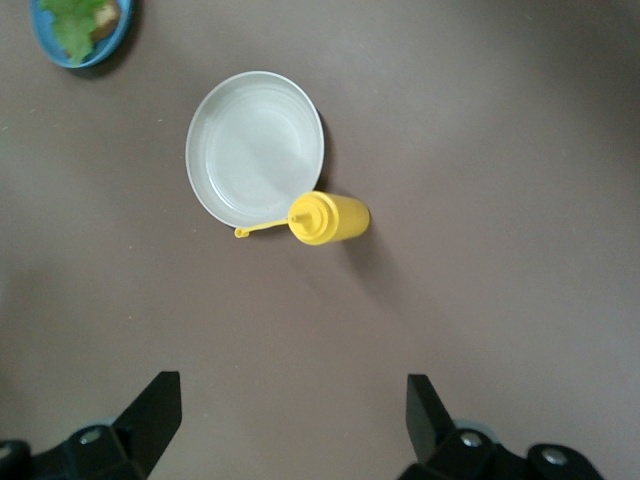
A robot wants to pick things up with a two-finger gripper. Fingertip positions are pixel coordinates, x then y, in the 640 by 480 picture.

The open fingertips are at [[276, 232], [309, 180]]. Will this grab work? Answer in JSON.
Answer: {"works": false, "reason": "slips"}

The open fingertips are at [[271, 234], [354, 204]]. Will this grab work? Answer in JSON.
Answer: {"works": true}

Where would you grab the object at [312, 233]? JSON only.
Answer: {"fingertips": [[288, 242], [332, 191]]}

